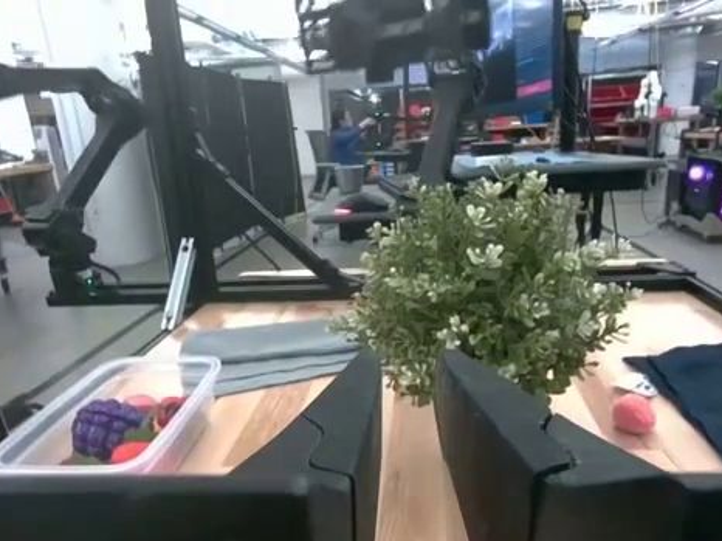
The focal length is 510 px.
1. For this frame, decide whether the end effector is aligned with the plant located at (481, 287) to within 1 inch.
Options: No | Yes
No
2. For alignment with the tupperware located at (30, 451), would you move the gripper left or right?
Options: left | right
left
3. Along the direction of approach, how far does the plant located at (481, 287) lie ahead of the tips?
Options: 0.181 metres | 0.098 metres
0.181 metres
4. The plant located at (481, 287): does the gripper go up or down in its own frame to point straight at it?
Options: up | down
down
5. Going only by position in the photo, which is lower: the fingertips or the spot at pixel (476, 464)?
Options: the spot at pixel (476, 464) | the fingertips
the spot at pixel (476, 464)
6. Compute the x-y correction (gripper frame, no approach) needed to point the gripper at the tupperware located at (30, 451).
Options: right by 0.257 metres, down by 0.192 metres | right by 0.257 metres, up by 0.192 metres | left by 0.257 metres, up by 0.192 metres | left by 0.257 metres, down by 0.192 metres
left by 0.257 metres, down by 0.192 metres
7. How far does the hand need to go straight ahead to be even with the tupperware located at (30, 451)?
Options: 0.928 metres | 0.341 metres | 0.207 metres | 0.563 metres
0.207 metres
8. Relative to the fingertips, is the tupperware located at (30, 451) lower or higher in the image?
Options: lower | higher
lower
